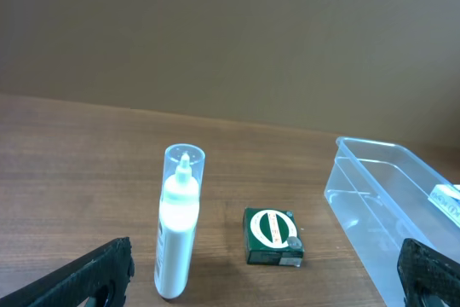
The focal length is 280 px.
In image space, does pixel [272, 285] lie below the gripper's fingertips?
yes
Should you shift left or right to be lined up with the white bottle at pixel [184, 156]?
left
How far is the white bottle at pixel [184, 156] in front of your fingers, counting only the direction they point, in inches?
4.5 in
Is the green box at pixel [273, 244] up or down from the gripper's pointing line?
down
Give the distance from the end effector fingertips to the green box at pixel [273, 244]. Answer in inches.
8.6 in
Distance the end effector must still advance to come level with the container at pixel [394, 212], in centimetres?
15.2 cm
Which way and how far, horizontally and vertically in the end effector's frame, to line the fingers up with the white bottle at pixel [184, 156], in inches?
left 2.4 in / down 0.8 in
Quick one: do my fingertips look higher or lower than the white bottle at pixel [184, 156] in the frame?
lower
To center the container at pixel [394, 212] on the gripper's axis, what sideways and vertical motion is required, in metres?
right 0.129 m / down 0.102 m
